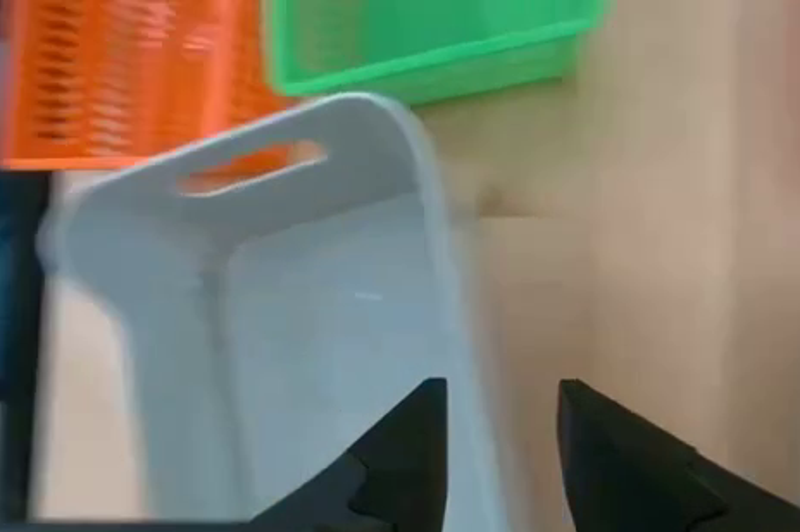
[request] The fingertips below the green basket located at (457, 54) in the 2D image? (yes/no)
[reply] yes
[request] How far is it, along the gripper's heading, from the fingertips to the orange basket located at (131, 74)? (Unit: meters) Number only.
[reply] 0.190
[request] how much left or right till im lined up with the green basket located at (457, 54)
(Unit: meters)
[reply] left by 0.010
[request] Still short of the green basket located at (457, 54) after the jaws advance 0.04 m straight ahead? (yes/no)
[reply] yes
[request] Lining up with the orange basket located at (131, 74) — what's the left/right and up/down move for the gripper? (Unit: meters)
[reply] left by 0.164 and up by 0.069
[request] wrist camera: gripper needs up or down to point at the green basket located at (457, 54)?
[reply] up
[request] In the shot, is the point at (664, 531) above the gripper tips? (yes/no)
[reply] no
